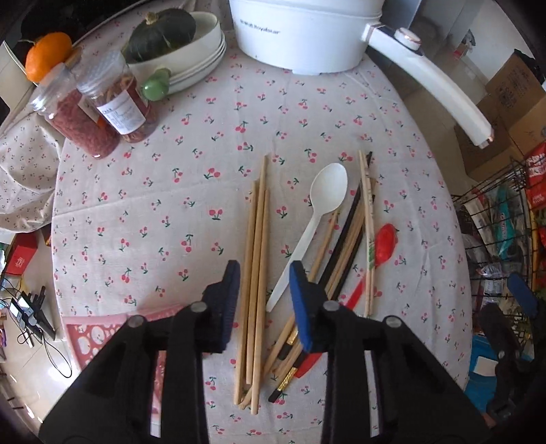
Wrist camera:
**What's the length of the vector from point x=102, y=93 to point x=170, y=112, in centimetres? Roughly is fine. Leave out the unit.**
11

**What's the length of the vector from point x=136, y=139 to point x=308, y=288, in centimetres? Roughly is fine. Leave out the unit.**
26

**What's the length of the vector from point x=424, y=230 to point x=361, y=274, in centimetres? Roughly is fine. Leave out the unit.**
10

**How far is point x=308, y=288 from me, looking through this camera, in centimetres? Roughly is fine. Leave out the unit.**
9

**Tell me how far into the scene point x=361, y=274 sits, measured from the camera. (Unit: centimetres) Roughly is fine. Leave out the unit.**
19

**Depth of point x=288, y=135 from the viewer, in centimetres? Roughly is fine. Leave out the unit.**
23

**the depth at point x=170, y=112, in centimetres? Roughly is fine. Leave out the unit.**
24

**How far is point x=136, y=139 from me, looking through this camera, in centimetres? Roughly is fine. Leave out the unit.**
22

